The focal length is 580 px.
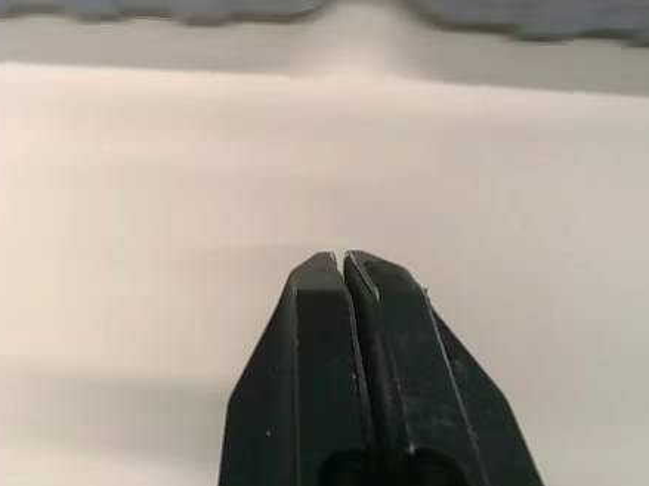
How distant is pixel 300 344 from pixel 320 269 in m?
0.02

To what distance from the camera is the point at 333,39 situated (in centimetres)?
12.9

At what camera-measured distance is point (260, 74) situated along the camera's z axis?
0.417 ft

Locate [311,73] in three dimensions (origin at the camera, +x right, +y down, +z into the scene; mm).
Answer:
(-3, -38, 127)

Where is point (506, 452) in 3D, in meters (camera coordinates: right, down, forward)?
(0.018, 0.021, 0.061)

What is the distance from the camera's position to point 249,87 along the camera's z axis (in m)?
0.13

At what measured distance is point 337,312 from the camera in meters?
0.07

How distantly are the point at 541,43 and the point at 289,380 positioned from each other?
0.10 metres

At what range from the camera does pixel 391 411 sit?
6.2 cm

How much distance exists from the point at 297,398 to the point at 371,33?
9.4cm

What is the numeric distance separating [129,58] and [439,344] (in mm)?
97

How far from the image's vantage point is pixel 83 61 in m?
0.13

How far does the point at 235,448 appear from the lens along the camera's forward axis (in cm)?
6.1

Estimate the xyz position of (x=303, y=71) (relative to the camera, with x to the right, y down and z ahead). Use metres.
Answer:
(-0.005, -0.038, 0.127)

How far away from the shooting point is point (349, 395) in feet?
0.21

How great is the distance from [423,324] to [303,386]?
17 millimetres

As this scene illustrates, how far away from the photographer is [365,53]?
12.9cm
